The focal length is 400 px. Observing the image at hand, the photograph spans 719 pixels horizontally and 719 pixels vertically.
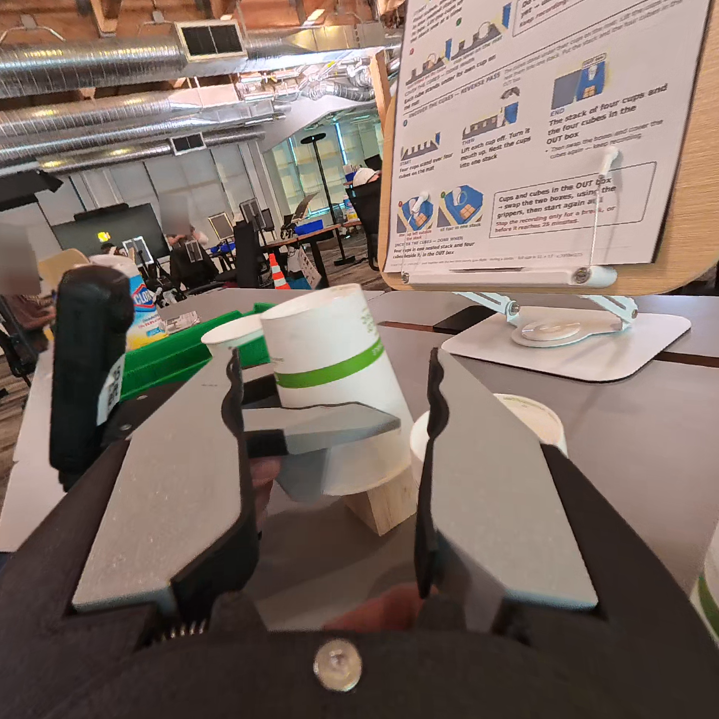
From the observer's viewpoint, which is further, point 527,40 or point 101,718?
point 527,40

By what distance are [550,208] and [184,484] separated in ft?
1.222

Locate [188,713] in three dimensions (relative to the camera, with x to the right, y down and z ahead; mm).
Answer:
(-19, 40, 41)

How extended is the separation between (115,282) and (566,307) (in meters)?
0.556

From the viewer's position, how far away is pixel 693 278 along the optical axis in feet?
0.957

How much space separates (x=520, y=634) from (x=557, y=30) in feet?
1.445

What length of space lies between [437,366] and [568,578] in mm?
69

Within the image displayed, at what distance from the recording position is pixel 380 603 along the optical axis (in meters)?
0.215

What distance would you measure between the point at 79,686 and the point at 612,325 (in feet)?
1.775

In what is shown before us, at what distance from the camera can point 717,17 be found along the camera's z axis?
10.98 inches

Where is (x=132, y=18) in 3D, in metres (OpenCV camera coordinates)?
(-2.459, -3.617, 4.471)

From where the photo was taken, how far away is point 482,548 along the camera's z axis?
0.220ft

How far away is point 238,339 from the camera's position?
17.50 inches

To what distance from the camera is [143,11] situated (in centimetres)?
447.9

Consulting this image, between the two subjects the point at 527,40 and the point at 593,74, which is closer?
the point at 593,74

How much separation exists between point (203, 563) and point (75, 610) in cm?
1.8

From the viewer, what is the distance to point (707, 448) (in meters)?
0.283

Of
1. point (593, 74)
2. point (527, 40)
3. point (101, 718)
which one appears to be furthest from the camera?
point (527, 40)

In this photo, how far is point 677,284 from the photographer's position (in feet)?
0.976

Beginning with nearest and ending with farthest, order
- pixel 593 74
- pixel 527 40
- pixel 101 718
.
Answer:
pixel 101 718
pixel 593 74
pixel 527 40

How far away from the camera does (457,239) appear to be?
0.433 meters

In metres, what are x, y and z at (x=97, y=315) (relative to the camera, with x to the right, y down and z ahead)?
(-0.126, -0.020, 0.188)

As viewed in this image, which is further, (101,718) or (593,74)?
(593,74)
